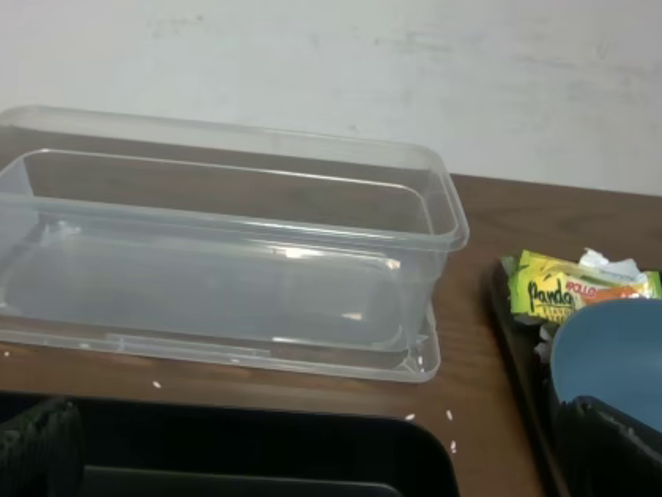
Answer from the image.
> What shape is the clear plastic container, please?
Rectangular with rounded corners
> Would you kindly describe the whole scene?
An empty, clear plastic container stands on a brown wood-grain surface in front of a pale wall. A black tray is in the foreground, and on the right a dark tray holds a yellow-green wrapper and a rounded blue object. A few small white bits are scattered on the surface.
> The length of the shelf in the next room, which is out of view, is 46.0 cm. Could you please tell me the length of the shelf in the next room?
The shelf in the next room is 46.0 cm long.
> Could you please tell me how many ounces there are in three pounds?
48 ounces
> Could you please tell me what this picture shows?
It shows a clear plastic container on a brown wood-look surface, with dark trays, a colorful wrapper and a blue object nearby.
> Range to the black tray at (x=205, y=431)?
About 9.6 inches
